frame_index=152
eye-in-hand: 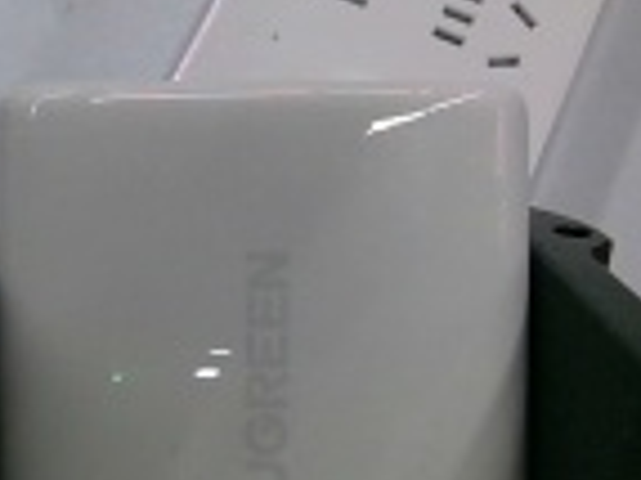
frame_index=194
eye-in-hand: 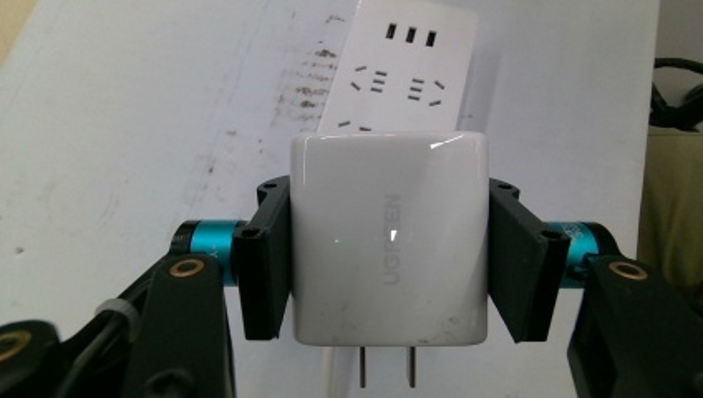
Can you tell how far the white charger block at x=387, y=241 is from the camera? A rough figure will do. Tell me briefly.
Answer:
Approximately 9 centimetres.
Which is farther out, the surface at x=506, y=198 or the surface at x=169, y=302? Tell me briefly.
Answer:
The farther one is the surface at x=506, y=198.
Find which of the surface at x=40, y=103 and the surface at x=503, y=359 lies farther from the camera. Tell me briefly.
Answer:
The surface at x=40, y=103.
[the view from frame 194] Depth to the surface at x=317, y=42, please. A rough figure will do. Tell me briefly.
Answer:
Close to 29 centimetres.
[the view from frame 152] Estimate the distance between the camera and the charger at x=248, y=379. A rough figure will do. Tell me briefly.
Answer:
Maybe 9 centimetres.
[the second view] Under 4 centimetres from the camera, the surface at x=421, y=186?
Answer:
no
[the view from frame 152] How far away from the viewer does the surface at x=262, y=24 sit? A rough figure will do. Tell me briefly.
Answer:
About 24 centimetres.
